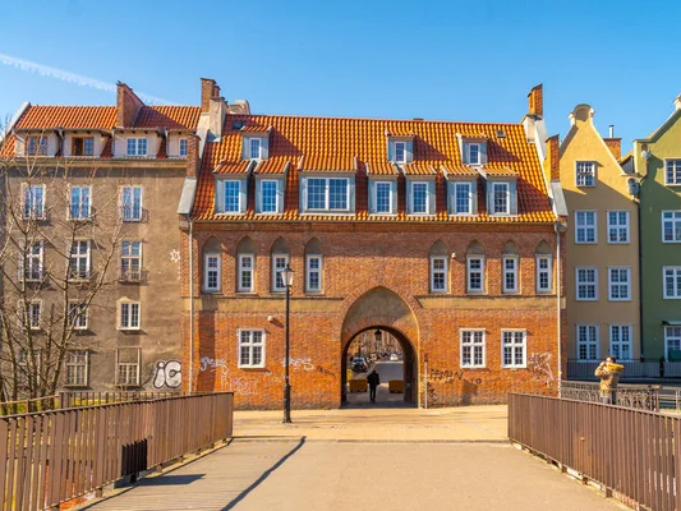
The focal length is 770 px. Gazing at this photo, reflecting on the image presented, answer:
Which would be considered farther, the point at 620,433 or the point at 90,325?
the point at 90,325

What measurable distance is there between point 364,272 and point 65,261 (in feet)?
47.1

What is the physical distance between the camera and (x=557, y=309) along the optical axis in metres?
32.5

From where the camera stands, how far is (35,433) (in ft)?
32.2

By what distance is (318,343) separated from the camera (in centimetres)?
3227

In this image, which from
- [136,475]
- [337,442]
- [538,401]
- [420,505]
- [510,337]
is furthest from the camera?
[510,337]

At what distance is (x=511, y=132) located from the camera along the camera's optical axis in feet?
119

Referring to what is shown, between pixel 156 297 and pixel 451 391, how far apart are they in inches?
554

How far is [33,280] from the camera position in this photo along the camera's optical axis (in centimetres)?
3463

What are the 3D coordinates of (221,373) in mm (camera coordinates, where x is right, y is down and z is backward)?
(-4937, 4911, -32020)

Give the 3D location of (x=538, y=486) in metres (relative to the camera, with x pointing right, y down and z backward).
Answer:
(3.22, 3.75, -12.46)

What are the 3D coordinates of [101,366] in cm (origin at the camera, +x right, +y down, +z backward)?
(-1091, 505, -3527)

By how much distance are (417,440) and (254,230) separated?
1462cm

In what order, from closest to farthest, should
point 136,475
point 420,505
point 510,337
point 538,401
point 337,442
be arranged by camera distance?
point 420,505, point 136,475, point 538,401, point 337,442, point 510,337

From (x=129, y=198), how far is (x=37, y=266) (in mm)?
5267

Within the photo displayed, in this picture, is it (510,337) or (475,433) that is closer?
(475,433)

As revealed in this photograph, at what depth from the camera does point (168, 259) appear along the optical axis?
3569cm

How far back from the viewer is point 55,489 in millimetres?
10068

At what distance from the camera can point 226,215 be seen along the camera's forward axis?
32.5 m

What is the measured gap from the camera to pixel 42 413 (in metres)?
10.1

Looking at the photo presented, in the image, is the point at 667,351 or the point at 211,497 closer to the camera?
the point at 211,497

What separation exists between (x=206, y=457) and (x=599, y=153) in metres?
28.2

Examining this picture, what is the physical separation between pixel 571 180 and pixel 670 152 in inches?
210
